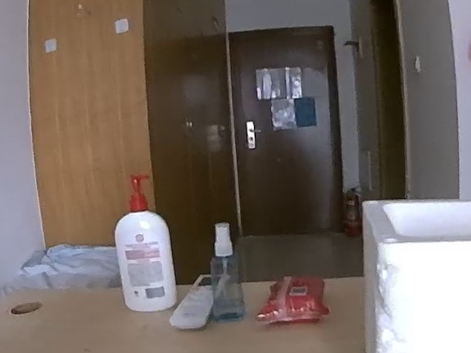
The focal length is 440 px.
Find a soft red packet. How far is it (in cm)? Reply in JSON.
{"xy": [294, 300], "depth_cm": 54.4}
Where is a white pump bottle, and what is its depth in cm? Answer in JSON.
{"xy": [145, 266], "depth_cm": 60.4}
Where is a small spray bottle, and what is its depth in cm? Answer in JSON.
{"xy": [226, 281], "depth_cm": 56.8}
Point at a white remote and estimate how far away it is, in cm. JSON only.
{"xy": [193, 311], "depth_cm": 57.2}
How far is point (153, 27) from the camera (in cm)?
177.1
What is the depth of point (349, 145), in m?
4.060
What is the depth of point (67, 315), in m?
0.622
